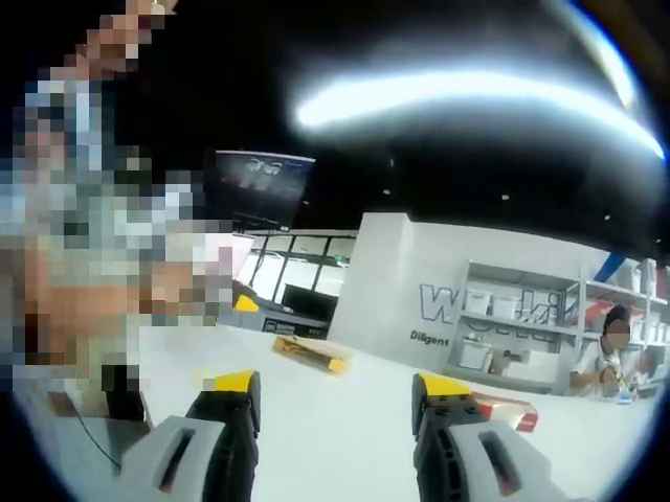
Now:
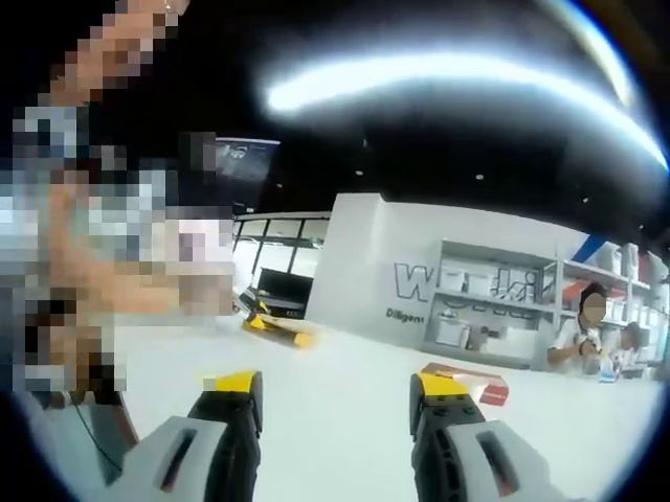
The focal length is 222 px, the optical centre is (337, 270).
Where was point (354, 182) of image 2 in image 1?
[380, 201]
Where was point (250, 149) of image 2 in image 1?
[285, 165]
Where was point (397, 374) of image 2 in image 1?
hidden
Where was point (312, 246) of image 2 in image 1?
[337, 264]
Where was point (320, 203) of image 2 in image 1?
[346, 221]
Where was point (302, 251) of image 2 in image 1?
[326, 269]
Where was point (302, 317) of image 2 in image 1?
[324, 336]
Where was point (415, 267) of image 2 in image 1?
[440, 288]
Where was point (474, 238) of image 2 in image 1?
[499, 260]
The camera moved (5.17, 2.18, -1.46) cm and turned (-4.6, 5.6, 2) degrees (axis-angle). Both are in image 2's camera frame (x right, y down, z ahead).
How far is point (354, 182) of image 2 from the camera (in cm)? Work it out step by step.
Same point in image 1: (380, 201)
Lens distortion: small
With the camera's turn undone = (380, 201) rotated by (4.6, -5.6, -2) degrees = (356, 181)
Parallax in x = 356 - 354 = 2 px, too small to triangulate
Estimated depth ≈ 306.9 cm
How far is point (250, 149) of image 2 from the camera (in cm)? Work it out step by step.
Same point in image 1: (285, 165)
Lens distortion: too large to triangulate
Estimated depth ≈ 81.0 cm
